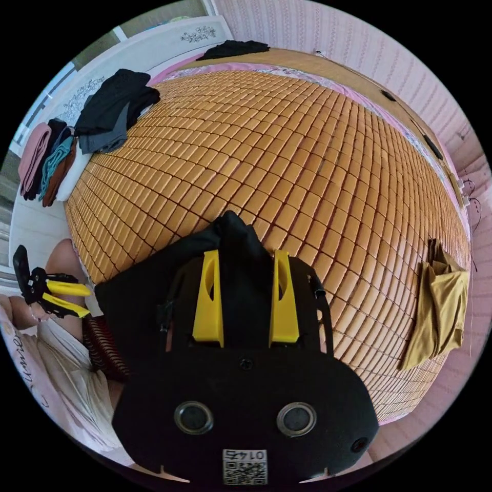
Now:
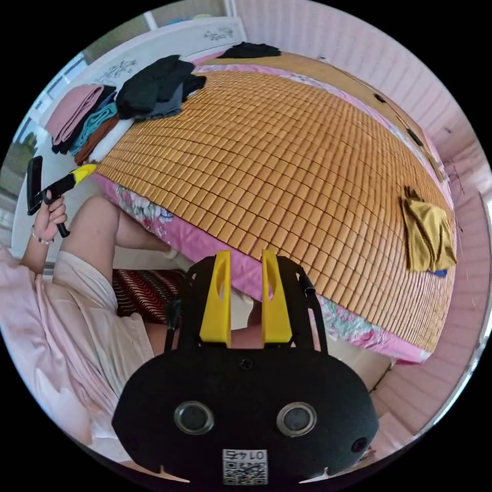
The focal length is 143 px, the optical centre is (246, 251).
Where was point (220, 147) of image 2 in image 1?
[141, 207]
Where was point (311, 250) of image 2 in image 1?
hidden
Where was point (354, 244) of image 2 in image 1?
hidden
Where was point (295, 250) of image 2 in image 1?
hidden
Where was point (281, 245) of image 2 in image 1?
hidden
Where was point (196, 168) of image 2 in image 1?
[117, 240]
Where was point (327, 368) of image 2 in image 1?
on the gripper
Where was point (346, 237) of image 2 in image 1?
hidden
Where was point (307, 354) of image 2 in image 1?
on the gripper
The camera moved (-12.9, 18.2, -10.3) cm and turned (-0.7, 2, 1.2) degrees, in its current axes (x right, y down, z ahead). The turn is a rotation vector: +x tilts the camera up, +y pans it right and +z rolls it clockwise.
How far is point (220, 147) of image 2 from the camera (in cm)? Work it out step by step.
In image 1: (141, 207)
Lens distortion: too large to triangulate
Estimated depth ≈ 30.3 cm
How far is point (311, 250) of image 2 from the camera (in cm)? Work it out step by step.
In image 1: hidden, so can't triangulate
Estimated depth ≈ 26.2 cm
